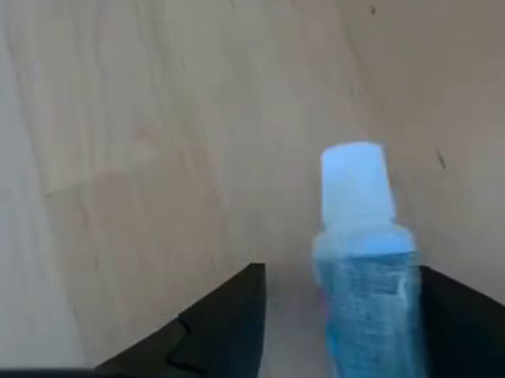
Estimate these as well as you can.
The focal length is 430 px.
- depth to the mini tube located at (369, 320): 9.5 cm
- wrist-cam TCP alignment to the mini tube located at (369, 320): right by 0.5 cm, then down by 0.0 cm
